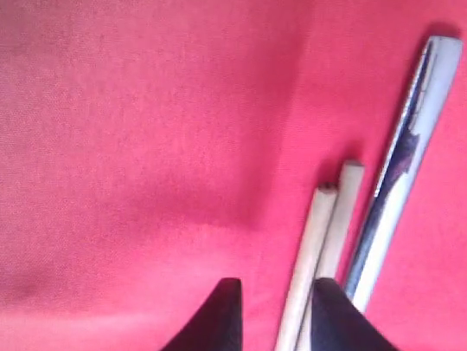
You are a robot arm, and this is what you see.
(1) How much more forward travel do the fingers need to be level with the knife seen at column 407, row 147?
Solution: 0.015m.
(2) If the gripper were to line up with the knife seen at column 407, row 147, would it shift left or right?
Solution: Right.
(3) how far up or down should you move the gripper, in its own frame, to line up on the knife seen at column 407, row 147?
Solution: 0.043m up.
